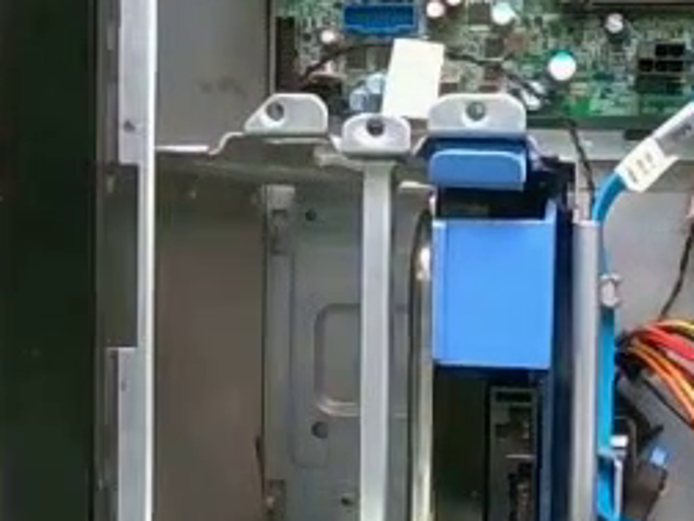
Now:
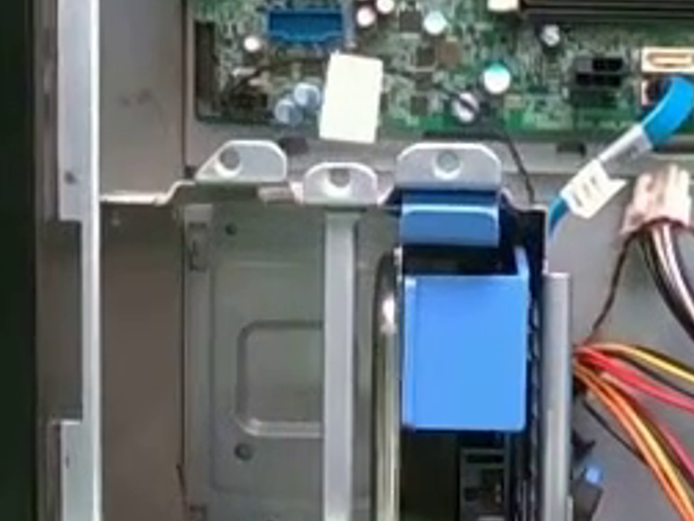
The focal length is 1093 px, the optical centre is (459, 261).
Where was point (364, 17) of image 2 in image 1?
[434, 10]
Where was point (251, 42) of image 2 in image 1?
[328, 35]
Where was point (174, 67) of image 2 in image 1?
[257, 59]
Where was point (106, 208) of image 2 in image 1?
[163, 158]
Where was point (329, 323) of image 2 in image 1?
[366, 271]
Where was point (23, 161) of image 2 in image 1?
[86, 108]
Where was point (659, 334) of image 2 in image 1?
out of view
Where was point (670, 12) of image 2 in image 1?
out of view
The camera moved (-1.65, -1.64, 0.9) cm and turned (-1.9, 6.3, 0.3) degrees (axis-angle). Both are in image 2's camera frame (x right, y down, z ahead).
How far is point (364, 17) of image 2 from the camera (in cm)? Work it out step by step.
Same point in image 1: (434, 10)
Lens distortion: small
Without the rotation = (434, 10) rotated by (1.9, -6.3, -0.3) degrees = (311, -30)
Shift in x = 311 − 364 = -53 px
Pixels from centre = 311 − 459 = -148 px
Depth = (focal length × move right − pixels from centre × move ahead) / shift = (1093 × (-1.65) − (-148) × 0.9) / (-53) = (-1803.45 − (-133.2)) / (-53) = -1670.25 / (-53) = 31.5 cm
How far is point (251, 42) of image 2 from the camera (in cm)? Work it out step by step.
Same point in image 1: (328, 35)
Lens distortion: small
Without the rotation = (328, 35) rotated by (1.9, -6.3, -0.3) degrees = (201, -7)
Shift in x = 201 − 251 = -50 px
Pixels from centre = 201 − 459 = -258 px
Depth = (focal length × move right − pixels from centre × move ahead) / shift = (1093 × (-1.65) − (-258) × 0.9) / (-50) = (-1803.45 − (-232.2)) / (-50) = -1571.25 / (-50) = 31.4 cm
